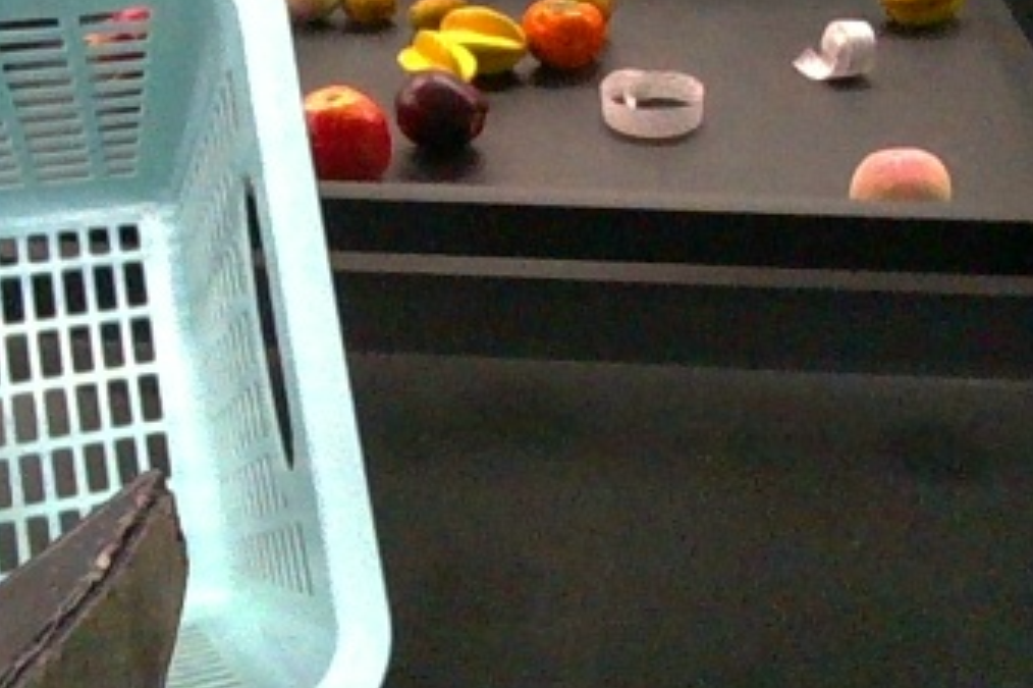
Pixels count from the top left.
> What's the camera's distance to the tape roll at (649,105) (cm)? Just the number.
115.9
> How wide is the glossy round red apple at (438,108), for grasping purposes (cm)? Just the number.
7.7
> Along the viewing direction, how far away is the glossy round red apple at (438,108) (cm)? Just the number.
108.7
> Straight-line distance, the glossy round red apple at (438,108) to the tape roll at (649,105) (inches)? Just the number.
8.1
